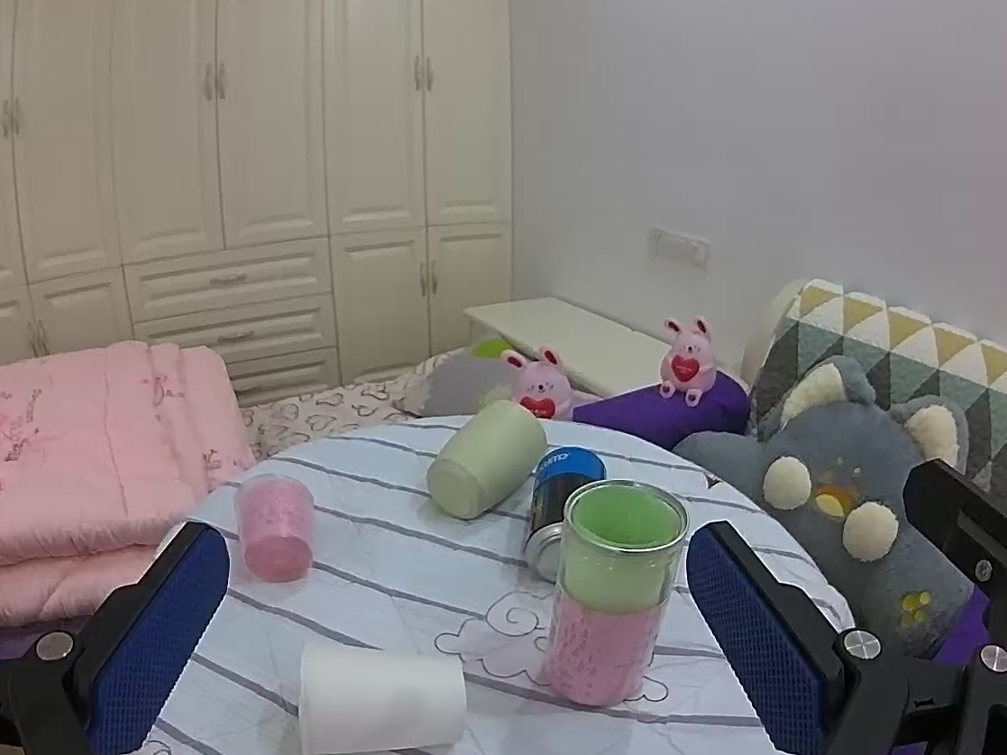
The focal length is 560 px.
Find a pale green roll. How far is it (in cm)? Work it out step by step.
Position in the image: (498, 446)
Endpoints: (439, 507), (532, 414)
Size in the image = sqrt((532 - 439)**2 + (507 - 414)**2) = 132 px
Physical size ~ 12.2 cm
Distance = focal length * physical size / size in the image = 560 * 12.2 / 132 = 51.8 cm
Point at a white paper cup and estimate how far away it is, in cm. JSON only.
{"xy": [363, 698], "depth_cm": 24.5}
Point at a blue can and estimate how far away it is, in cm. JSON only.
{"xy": [563, 471], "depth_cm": 44.9}
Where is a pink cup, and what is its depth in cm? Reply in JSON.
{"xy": [273, 511], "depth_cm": 40.7}
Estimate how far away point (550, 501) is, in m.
0.42
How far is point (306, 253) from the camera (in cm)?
201.9
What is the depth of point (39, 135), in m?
1.43
